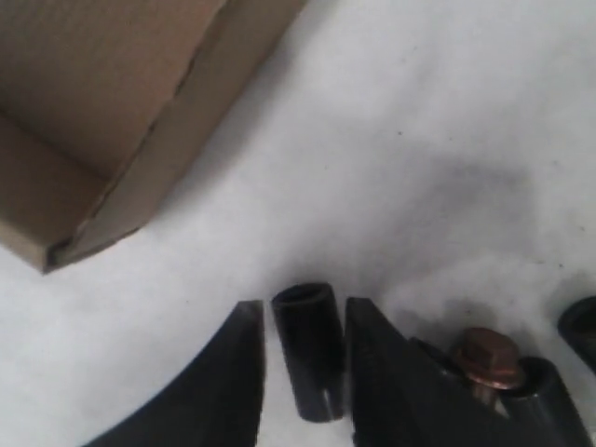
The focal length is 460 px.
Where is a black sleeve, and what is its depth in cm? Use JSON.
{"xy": [311, 358], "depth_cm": 11.7}
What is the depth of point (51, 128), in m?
0.134
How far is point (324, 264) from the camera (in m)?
0.146
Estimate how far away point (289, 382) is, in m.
0.146
